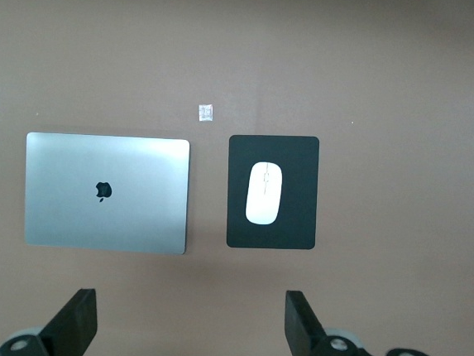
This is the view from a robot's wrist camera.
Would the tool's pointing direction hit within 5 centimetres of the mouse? no
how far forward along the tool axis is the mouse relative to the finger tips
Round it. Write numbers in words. forty-two centimetres
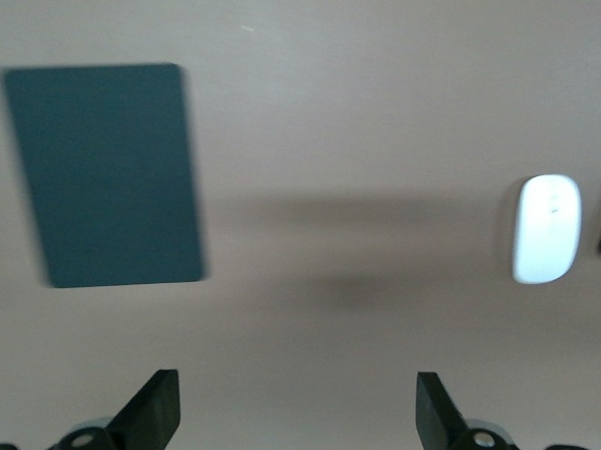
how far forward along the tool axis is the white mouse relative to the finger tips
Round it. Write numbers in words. twenty-three centimetres
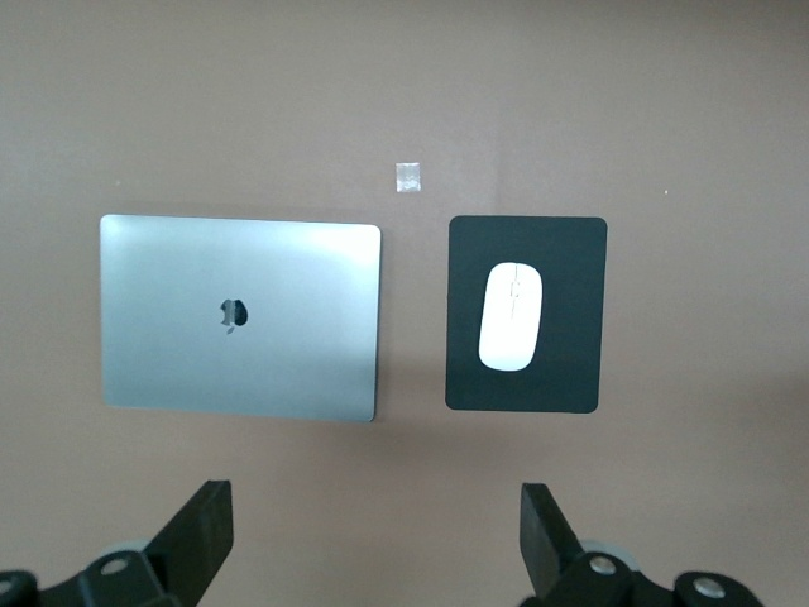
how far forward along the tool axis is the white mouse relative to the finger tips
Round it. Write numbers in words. thirty-six centimetres
